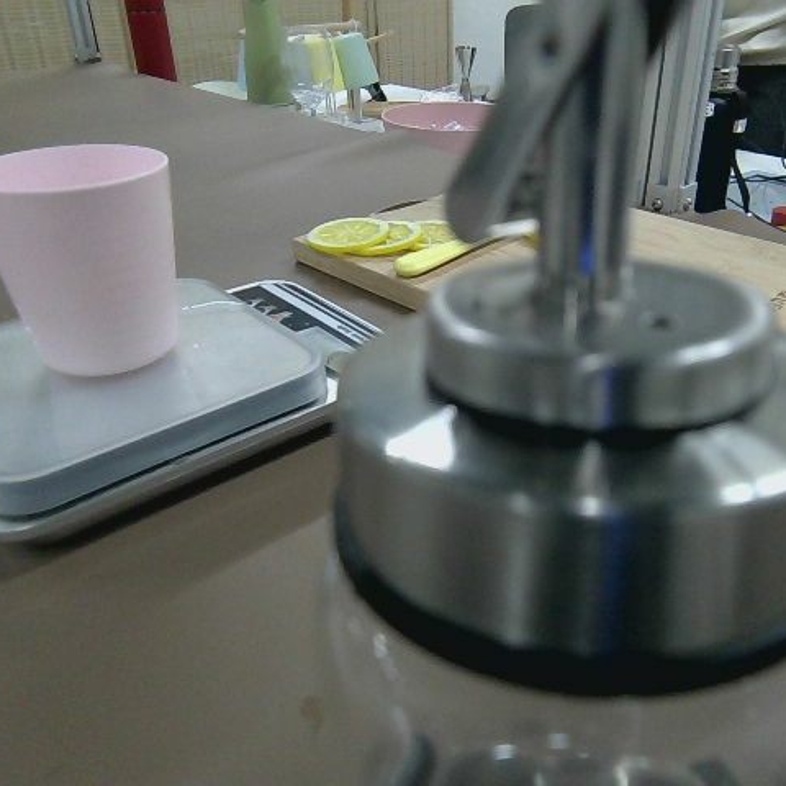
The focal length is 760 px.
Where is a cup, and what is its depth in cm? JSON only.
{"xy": [76, 216], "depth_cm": 28.0}
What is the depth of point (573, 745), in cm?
21.7
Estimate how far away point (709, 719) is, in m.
0.23
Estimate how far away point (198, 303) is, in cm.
39.7
